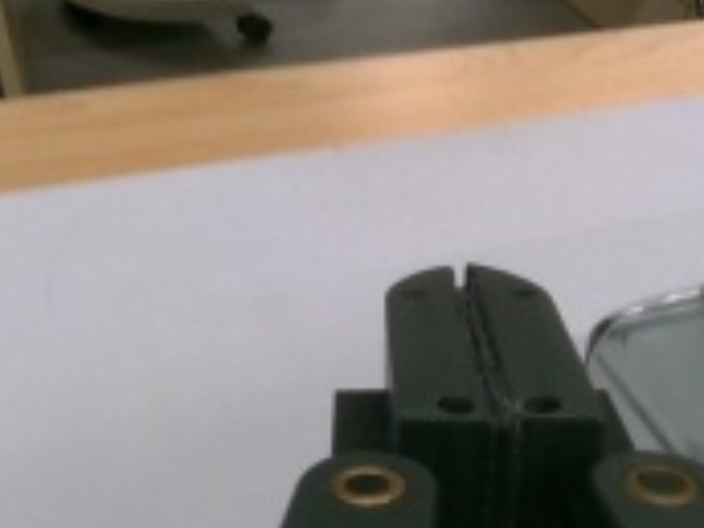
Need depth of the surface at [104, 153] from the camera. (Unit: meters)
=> Approximately 0.312 m
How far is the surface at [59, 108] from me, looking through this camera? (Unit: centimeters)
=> Approximately 33.4 cm
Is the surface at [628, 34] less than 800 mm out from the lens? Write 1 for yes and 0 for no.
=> 1
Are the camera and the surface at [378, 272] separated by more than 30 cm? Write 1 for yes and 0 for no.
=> 0
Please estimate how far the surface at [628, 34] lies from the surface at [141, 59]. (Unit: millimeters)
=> Approximately 1330 mm
